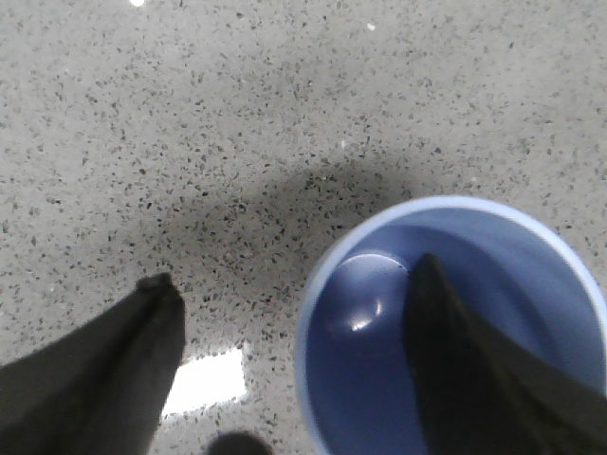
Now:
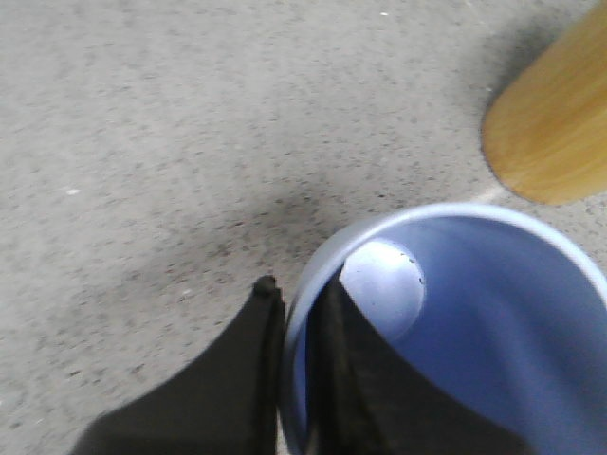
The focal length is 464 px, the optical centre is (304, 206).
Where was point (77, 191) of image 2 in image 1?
[376, 28]
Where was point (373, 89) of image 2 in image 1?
out of view
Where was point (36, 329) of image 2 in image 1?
[303, 168]
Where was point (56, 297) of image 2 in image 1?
[331, 140]
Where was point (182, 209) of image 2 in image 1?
[488, 86]
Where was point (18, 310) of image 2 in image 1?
[288, 141]
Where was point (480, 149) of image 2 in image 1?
out of view
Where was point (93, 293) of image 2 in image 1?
[371, 148]
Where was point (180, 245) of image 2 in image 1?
[476, 125]
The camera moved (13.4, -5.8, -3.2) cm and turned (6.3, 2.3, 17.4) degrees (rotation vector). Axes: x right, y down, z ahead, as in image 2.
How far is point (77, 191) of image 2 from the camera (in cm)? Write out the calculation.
Same point in image 1: (376, 28)
Lens distortion: small
Without the rotation = (376, 28) rotated by (-6.3, -2.3, -17.4) degrees = (308, 74)
Disparity in x = 308 - 77 = 231 px
Pixels from centre = 308 - 304 = 4 px
Depth = (focal length × move right - pixels from centre × move ahead) / disparity = (464 × 13.4 - 4 × (-3.2)) / 231 = (6217.6 - (-12.8)) / 231 = 6230.4 / 231 = 27.0 cm
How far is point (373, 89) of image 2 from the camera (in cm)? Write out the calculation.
Same point in image 1: out of view, so can't triangulate
Depth by eye ≈ 29.2 cm
